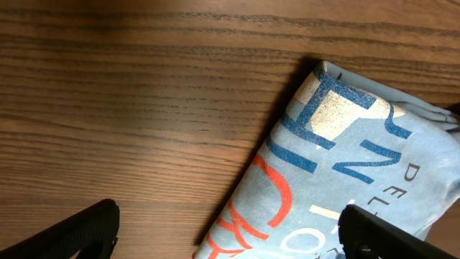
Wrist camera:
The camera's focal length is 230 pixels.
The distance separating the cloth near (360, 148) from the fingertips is 0.10 meters.
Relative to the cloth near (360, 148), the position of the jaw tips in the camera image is lower.
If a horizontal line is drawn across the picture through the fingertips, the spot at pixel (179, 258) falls below it.
